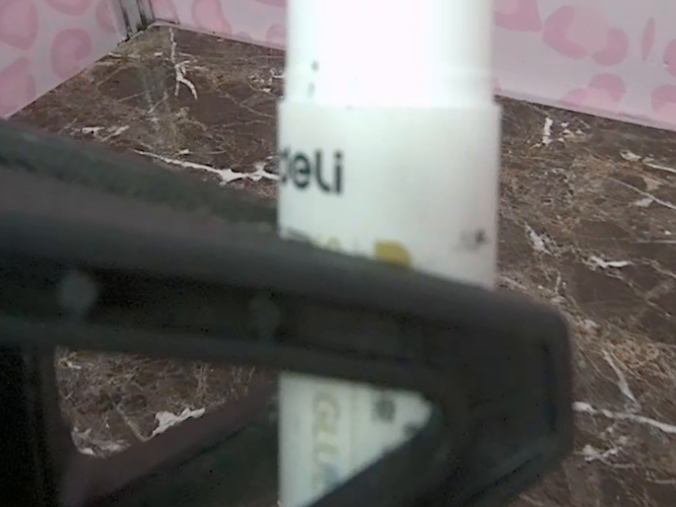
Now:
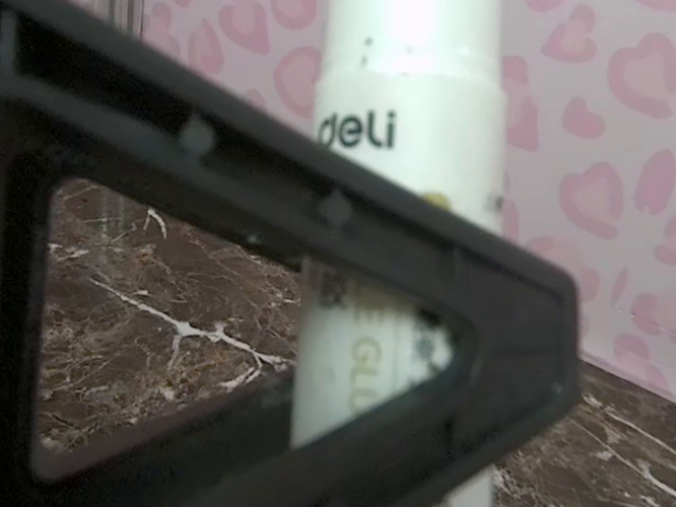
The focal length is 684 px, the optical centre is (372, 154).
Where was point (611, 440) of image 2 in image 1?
[650, 187]
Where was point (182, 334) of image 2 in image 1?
[226, 179]
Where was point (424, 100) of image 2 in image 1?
moved
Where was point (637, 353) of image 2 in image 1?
out of view
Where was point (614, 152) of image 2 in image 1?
out of view
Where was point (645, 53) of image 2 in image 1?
out of view
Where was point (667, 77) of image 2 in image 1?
out of view
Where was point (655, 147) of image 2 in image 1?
out of view
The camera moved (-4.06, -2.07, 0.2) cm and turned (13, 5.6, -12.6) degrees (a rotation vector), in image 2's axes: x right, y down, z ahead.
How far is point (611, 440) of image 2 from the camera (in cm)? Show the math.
Match in image 1: (650, 187)
Lens distortion: small, but non-square pixels can throw off triangulation
Depth by eye ≈ 51.6 cm
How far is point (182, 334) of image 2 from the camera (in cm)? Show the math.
Match in image 1: (226, 179)
Lens distortion: small, but non-square pixels can throw off triangulation
Depth by eye ≈ 52.9 cm
